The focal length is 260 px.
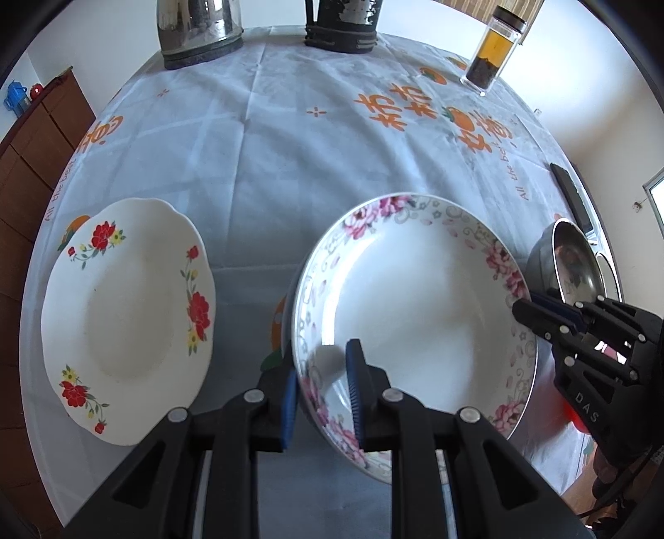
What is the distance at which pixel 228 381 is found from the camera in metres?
0.148

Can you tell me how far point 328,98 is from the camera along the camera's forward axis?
0.803 ft

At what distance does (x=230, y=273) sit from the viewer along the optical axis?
0.170 meters

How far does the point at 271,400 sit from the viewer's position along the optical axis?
0.255 ft

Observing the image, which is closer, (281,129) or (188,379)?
(188,379)

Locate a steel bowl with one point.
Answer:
[572,265]

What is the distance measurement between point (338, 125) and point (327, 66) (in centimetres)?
16.6

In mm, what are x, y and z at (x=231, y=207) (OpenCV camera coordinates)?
(-74, -60, 186)

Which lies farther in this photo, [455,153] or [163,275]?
[455,153]

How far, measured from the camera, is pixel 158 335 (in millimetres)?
146

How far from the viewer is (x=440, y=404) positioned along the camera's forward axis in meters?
0.142

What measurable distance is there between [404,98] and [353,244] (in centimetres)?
27.1

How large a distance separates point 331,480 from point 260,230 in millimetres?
187

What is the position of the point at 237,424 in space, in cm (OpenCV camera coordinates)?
(-2.6, 4.1, 6.3)

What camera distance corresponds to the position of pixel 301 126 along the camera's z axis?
223mm

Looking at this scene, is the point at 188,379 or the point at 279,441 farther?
the point at 188,379

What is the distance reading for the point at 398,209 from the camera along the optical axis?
152 mm

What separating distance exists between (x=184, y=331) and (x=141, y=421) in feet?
0.229
